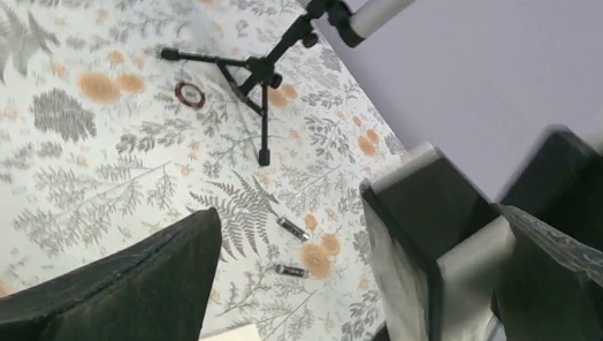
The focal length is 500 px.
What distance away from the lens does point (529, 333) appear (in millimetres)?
101

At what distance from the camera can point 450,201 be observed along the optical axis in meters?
0.11

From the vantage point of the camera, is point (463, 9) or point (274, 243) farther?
point (463, 9)

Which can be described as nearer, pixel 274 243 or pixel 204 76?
pixel 274 243

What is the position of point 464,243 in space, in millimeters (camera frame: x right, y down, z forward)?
(35, 16, 105)

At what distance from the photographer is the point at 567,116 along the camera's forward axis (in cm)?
75.3

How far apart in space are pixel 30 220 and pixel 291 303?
0.870 feet

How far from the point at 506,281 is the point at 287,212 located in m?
0.52

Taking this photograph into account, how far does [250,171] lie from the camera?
0.63 metres

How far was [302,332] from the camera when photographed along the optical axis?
0.54 metres

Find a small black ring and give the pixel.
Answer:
[190, 93]

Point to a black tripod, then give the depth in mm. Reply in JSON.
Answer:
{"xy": [262, 70], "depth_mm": 642}

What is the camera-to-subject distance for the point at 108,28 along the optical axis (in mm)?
620

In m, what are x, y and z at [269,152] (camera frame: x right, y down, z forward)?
(-0.040, -0.024, 0.674)

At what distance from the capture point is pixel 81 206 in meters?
0.47

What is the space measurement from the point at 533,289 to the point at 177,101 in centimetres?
56.8

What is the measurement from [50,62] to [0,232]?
20.1 cm

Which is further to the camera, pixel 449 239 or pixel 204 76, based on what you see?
pixel 204 76

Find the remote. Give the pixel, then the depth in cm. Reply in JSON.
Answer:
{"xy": [292, 228], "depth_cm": 61.8}

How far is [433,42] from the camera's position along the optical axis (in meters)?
0.86
